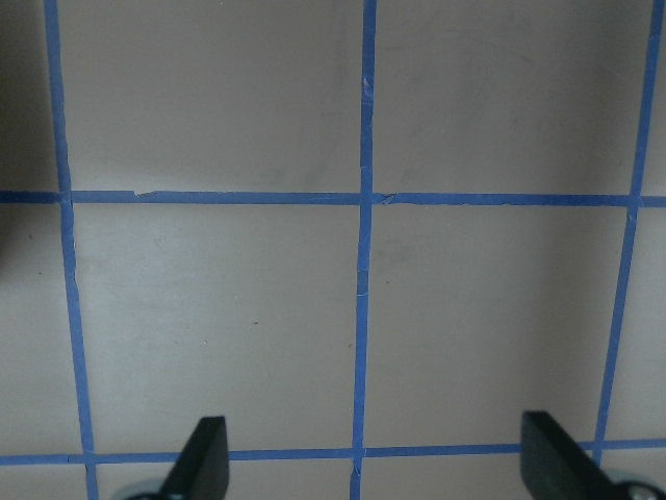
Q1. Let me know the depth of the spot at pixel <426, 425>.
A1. Somewhere near 47.6 centimetres.

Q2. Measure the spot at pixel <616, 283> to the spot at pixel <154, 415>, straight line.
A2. It comes to 45.5 centimetres.

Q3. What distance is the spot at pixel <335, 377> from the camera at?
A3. Its depth is about 46.0 centimetres.

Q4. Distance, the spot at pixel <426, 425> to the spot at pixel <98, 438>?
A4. The distance is about 31.4 centimetres.

